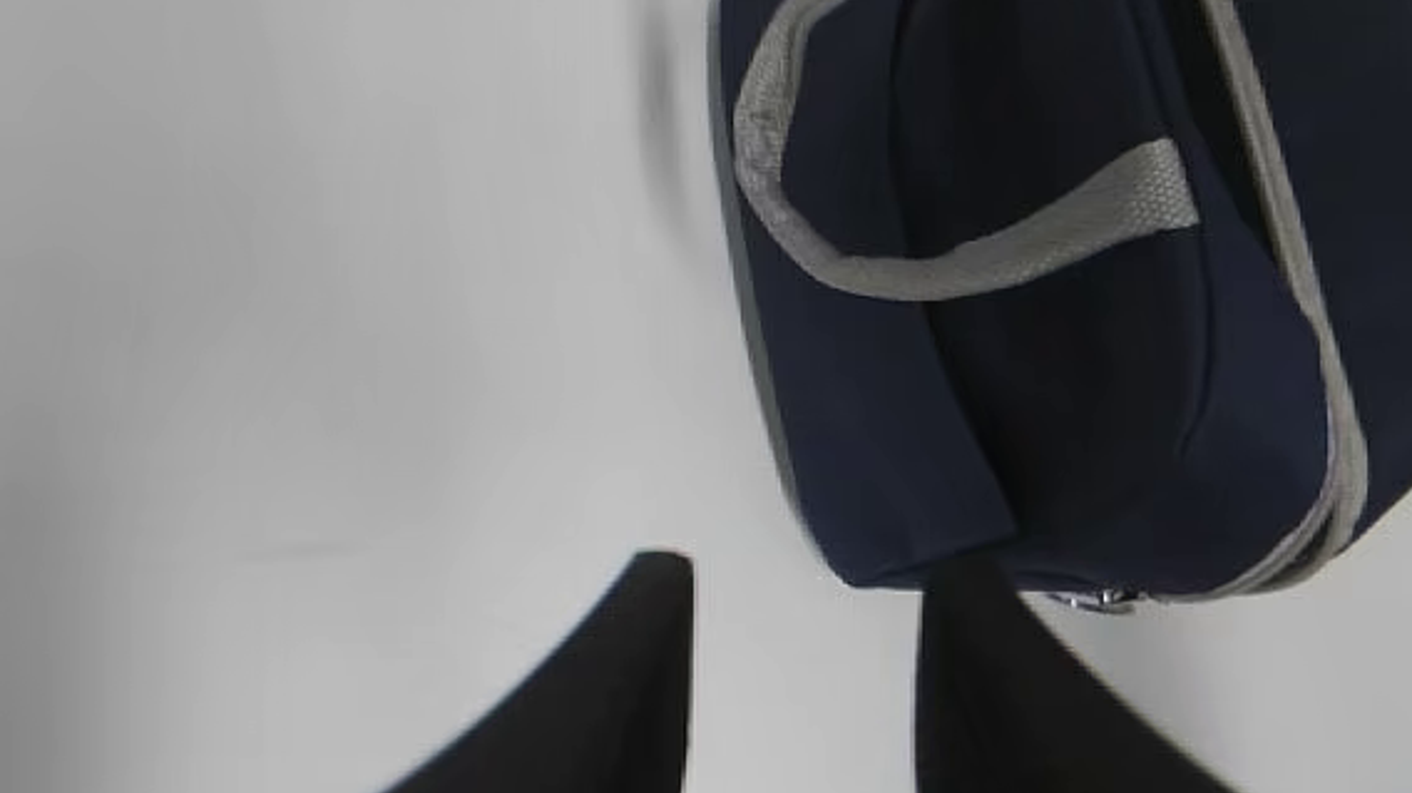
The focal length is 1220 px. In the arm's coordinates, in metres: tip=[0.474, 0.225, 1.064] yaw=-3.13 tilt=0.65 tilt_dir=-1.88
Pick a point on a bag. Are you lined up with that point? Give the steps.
Bag: pixel (1119, 227)
Going straight down, the gripper lands at: (594, 683)
Error right in the picture ≈ 0.103 m
Error up in the picture ≈ 0.105 m
Picture right, in the arm's axes = (cos(yaw), sin(yaw)) = (cos(-3.13), sin(-3.13)) = (-1.000, -0.012)
Picture up, in the arm's axes = (-sin(yaw), cos(yaw)) = (0.012, -1.000)
Move = error right × picture right + error up × picture up = 0.103 × (-1.000, -0.012) + 0.105 × (0.012, -1.000) = (-0.102, -0.106) m
Target = tip + move = (0.474, 0.225) + (-0.102, -0.106) = (0.372, 0.119) m
Length of the move = √((-0.102)² + (-0.106)²) = 0.147 m
Lined up (within 0.02 m)? 0.147 ≥ 0.02, so no
